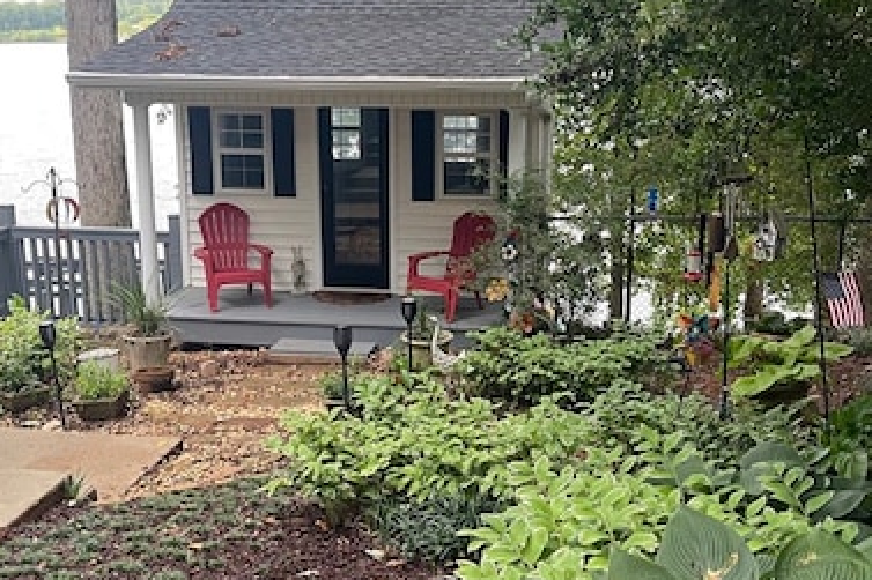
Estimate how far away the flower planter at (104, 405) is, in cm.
622.3
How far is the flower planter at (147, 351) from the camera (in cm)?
688.3
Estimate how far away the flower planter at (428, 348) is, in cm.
685.9
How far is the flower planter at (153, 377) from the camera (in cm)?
686.3
